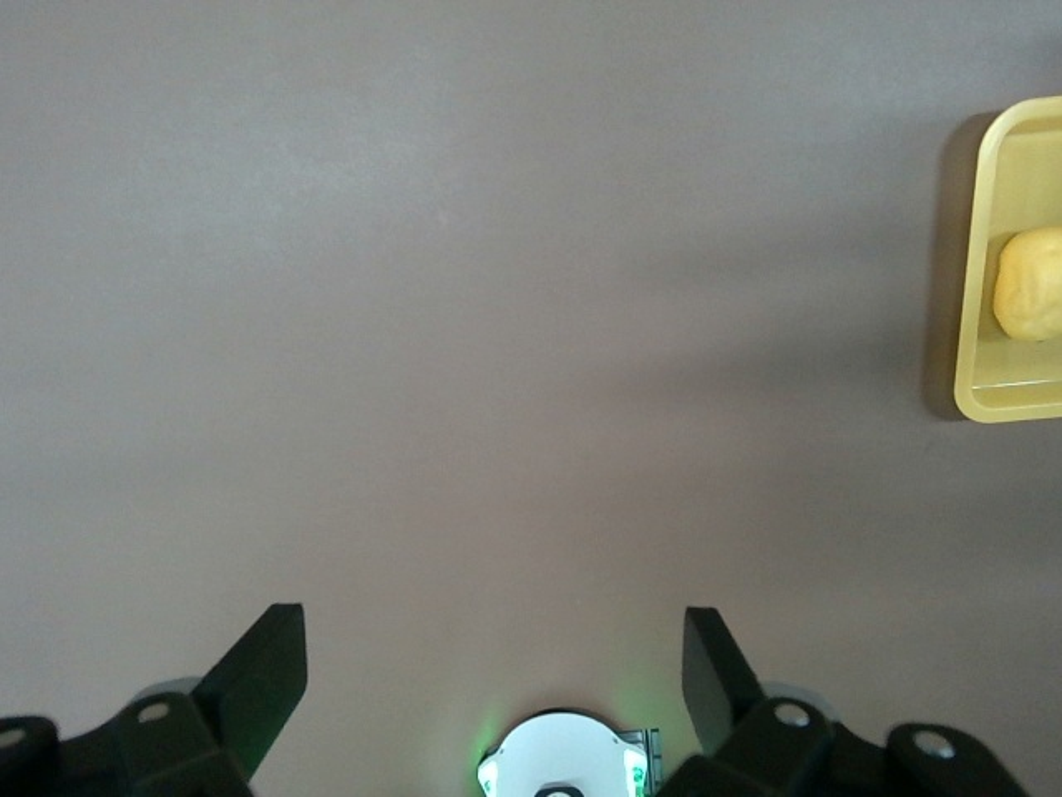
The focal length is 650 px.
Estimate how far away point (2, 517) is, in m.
0.64
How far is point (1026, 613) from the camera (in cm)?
62.8
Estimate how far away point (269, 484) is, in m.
0.62
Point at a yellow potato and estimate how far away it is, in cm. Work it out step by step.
Position in the image: (1026, 306)
Endpoints: (1027, 231), (1027, 339)
Size in pixels = 339 - 231 = 108 px
Physical size ≈ 8.8 cm
Distance from the camera = focal length * physical size / size in pixels = 650 * 8.8 / 108 = 53.0 cm
